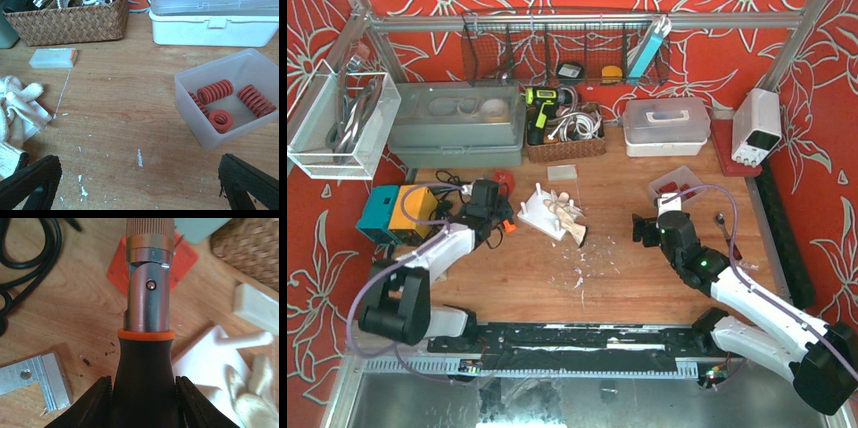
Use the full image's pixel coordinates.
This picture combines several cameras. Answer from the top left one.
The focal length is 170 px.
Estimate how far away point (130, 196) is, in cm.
22.4
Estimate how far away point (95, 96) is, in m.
0.326
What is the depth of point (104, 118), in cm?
29.6
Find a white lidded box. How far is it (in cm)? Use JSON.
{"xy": [214, 26], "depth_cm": 33.6}
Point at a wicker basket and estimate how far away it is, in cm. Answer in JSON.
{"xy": [65, 22], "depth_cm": 37.0}
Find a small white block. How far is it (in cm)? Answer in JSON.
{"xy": [52, 58], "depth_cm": 37.3}
